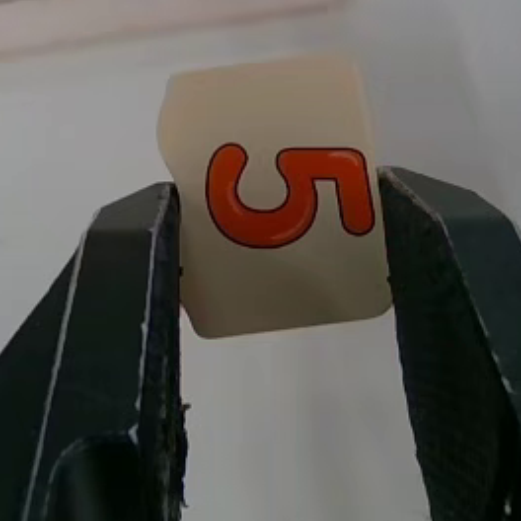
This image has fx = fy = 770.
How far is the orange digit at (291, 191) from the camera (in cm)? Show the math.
Real span ≈ 1.2 cm
Opposite edges: (291, 148), (291, 243)
Span in the image = 243 − 148 = 95 px
Depth = focal length × real span / span in the image = 770 × 1.2 / 95 = 9.7 cm
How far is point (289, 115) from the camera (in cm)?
10.2
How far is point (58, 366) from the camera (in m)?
0.067
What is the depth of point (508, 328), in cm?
6.6
